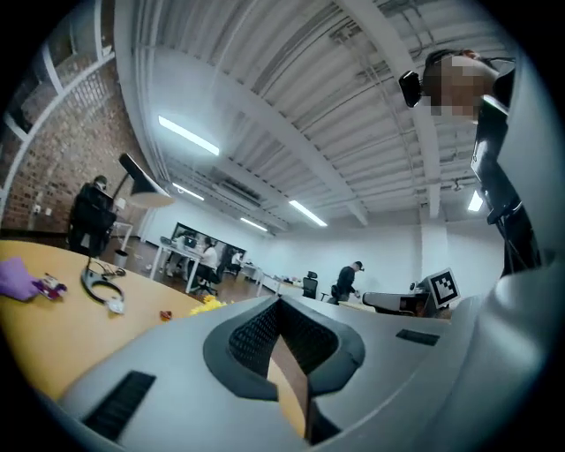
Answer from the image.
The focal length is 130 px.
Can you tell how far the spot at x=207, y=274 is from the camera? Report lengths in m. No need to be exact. Depth: 2.41 meters.
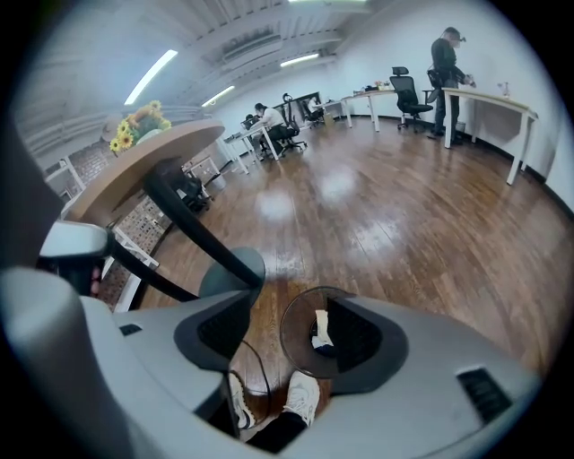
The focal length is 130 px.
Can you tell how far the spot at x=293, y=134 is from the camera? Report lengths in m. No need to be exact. Depth: 2.38 meters.
